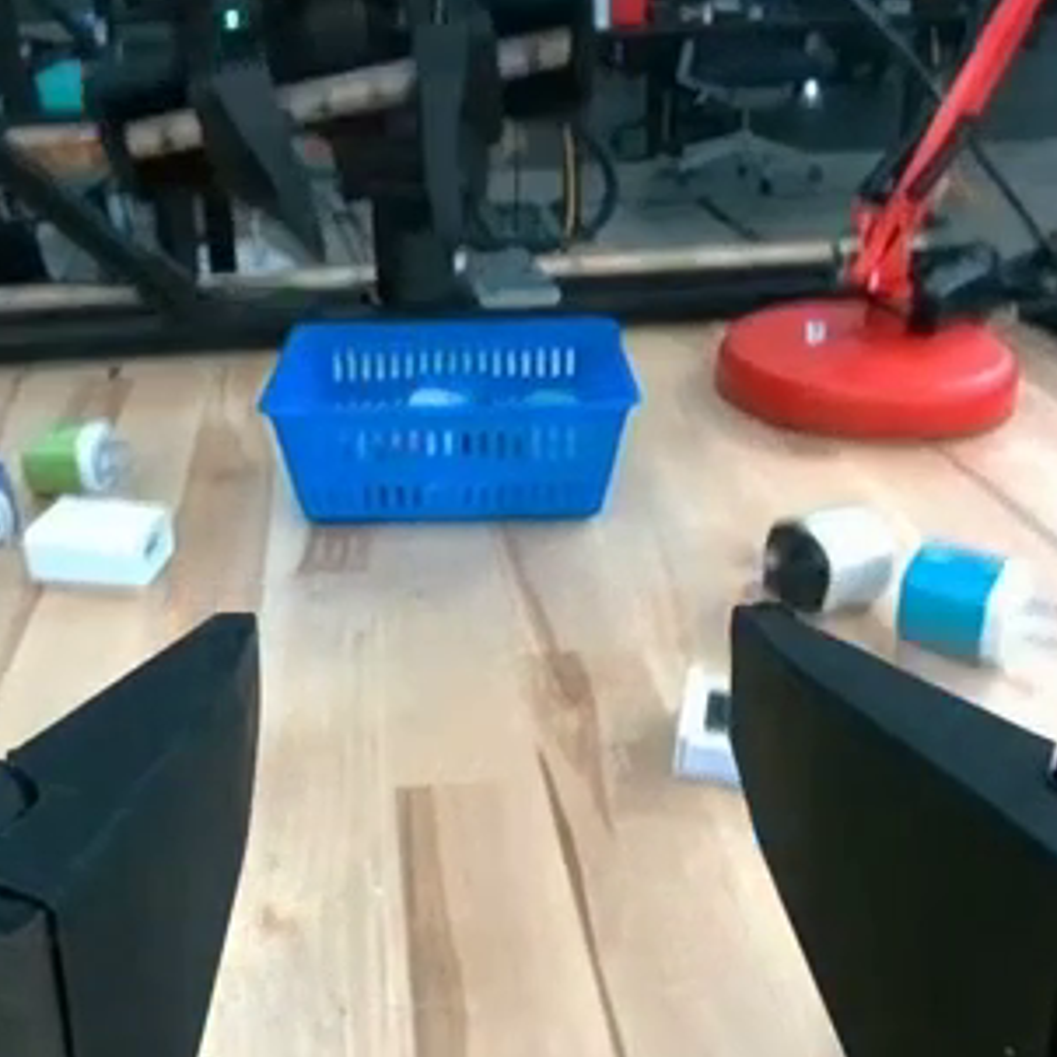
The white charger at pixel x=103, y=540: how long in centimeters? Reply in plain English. Best guess, 5.7 centimeters.
